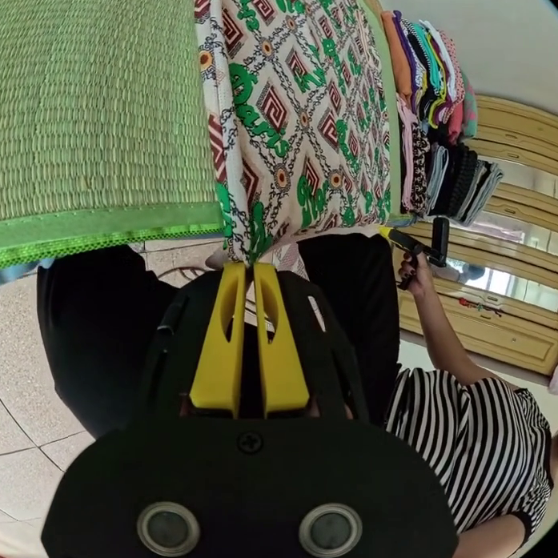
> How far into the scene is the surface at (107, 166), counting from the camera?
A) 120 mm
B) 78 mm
A
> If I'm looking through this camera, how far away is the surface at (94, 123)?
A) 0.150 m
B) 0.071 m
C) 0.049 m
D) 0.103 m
D
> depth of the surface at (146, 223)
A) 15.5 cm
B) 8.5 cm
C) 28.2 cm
A
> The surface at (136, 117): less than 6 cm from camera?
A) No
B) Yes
A
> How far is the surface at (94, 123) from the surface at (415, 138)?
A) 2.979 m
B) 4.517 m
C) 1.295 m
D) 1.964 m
C
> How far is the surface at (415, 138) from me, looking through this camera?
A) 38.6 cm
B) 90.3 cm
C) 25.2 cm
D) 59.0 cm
B
